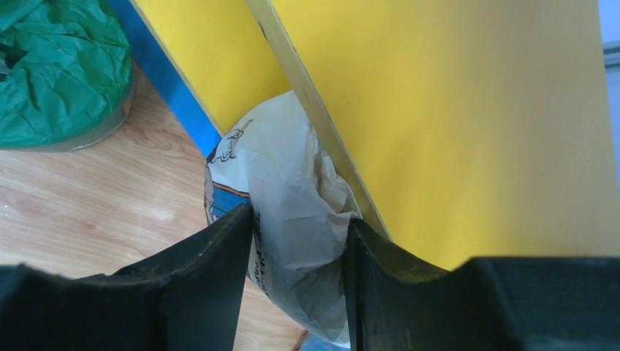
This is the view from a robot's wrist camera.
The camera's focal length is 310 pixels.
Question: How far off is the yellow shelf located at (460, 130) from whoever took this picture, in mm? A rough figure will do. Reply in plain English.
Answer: The depth is 131 mm.

